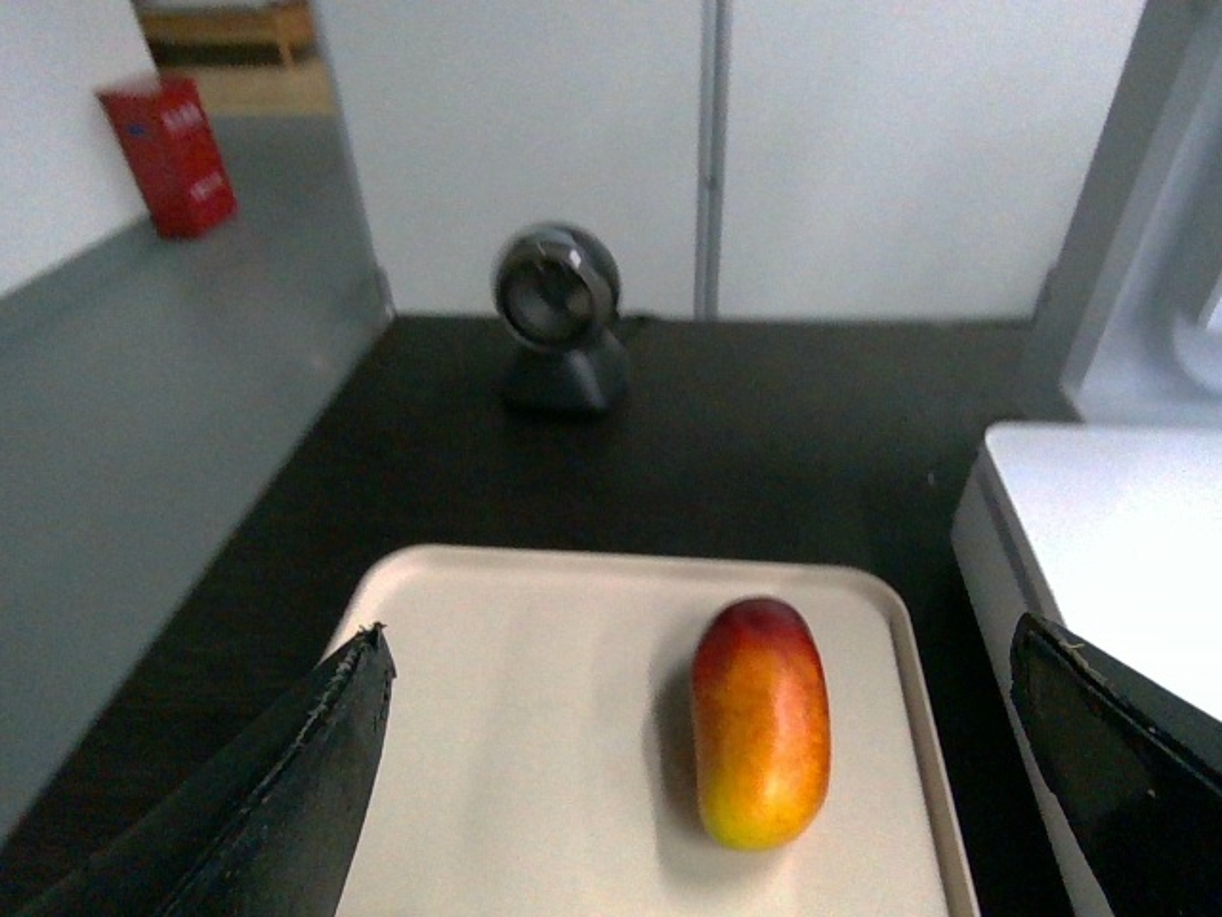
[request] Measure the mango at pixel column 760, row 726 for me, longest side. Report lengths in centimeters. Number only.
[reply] 10.7
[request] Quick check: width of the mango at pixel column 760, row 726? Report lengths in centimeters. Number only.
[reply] 5.6
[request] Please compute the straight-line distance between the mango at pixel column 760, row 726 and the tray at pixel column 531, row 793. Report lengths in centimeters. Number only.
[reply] 11.2
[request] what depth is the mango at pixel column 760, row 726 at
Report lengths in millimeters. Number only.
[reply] 310
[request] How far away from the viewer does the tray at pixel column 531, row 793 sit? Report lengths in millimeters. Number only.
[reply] 346
